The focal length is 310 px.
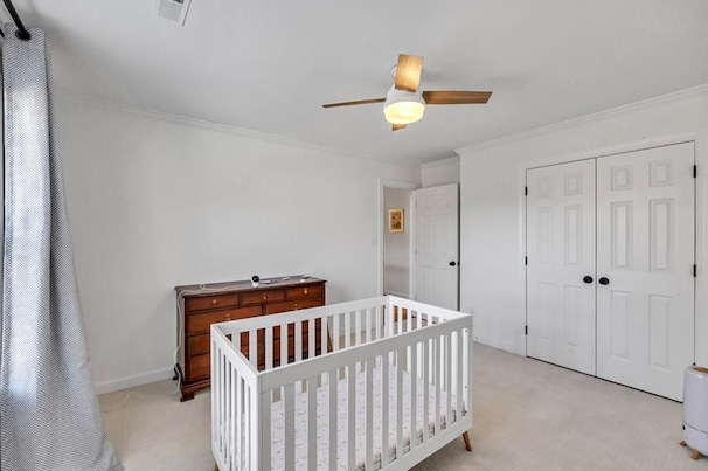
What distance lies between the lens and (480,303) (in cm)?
365

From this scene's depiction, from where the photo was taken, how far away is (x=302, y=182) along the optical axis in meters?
3.53

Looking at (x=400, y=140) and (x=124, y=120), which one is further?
(x=400, y=140)

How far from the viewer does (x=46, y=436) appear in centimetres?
150

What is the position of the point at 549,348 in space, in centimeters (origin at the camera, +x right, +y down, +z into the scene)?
(191, 111, 307)

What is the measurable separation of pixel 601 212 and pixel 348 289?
265cm

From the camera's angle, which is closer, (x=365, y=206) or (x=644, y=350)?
(x=644, y=350)

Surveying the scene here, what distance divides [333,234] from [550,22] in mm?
2742

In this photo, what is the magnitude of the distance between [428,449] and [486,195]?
8.99 ft

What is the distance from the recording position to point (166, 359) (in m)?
2.73

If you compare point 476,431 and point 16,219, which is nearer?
point 16,219

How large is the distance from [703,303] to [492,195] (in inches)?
72.4

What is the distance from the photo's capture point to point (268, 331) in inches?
74.4

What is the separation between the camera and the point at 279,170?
3370mm

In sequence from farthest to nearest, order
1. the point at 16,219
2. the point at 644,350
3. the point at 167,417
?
the point at 644,350 → the point at 167,417 → the point at 16,219

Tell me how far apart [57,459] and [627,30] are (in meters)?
3.57

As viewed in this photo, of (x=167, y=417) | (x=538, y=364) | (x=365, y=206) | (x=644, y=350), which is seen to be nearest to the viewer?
(x=167, y=417)

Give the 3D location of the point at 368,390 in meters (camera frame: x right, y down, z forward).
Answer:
(0.07, 0.71, 1.42)

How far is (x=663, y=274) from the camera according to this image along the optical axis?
2.45 m

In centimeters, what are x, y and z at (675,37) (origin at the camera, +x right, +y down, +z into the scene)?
(171, -105, 169)

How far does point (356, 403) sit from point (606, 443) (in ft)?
5.12

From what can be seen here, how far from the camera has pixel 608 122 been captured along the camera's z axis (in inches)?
106

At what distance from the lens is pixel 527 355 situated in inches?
127
